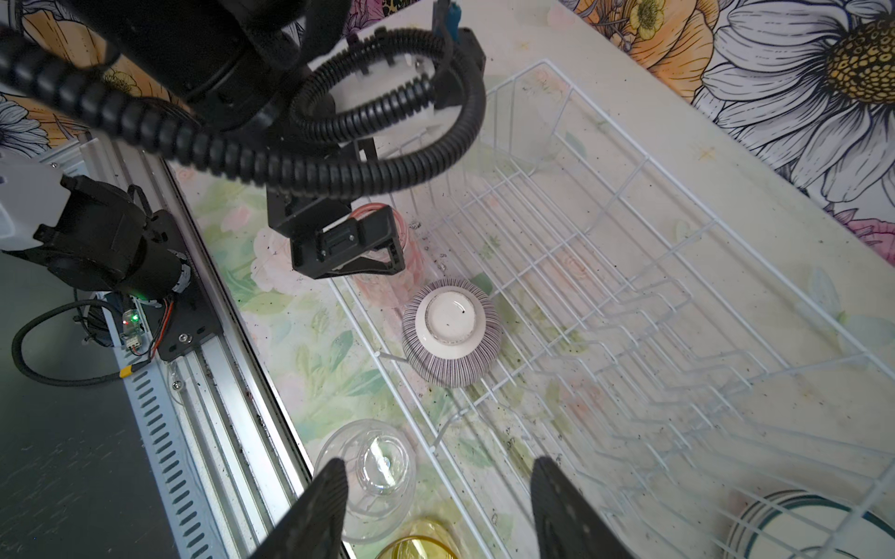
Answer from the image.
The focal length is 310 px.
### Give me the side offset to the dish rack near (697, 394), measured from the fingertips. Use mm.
right 292

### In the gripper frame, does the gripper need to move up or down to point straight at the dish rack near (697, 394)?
down

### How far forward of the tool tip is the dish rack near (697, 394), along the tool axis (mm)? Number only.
200

